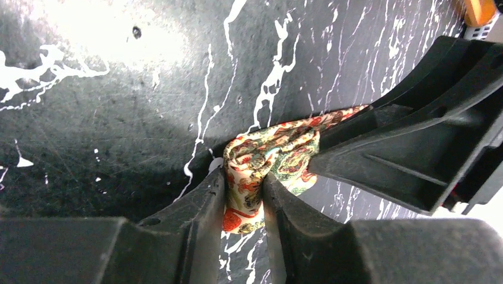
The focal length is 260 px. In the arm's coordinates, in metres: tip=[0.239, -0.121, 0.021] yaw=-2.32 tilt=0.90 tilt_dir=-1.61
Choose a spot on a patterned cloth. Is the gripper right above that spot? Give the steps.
Patterned cloth: pixel (274, 150)
Spot straight below the gripper: (230, 168)
Gap right in the picture ≈ 0.013 m
Gap up in the picture ≈ 0.016 m
Picture right, in the arm's axes = (cos(yaw), sin(yaw)) = (cos(-2.32), sin(-2.32)) = (-0.681, -0.732)
Picture up, in the arm's axes = (-sin(yaw), cos(yaw)) = (0.732, -0.681)
Move = gap right × picture right + gap up × picture up = 0.013 × (-0.681, -0.732) + 0.016 × (0.732, -0.681) = (0.003, -0.020) m
Target = tip + move = (0.239, -0.121) + (0.003, -0.020) = (0.242, -0.141) m
Length of the move = √(0.003² + (-0.020)²) = 0.02022 m
Lined up (within 0.02 m)? 0.02022 ≥ 0.02, so no
